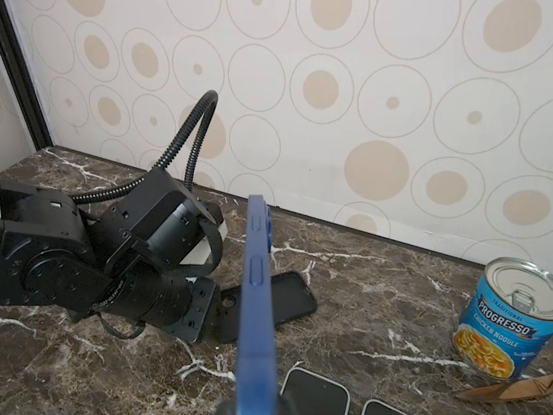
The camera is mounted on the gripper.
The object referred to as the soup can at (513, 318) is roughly thirteen centimetres long.
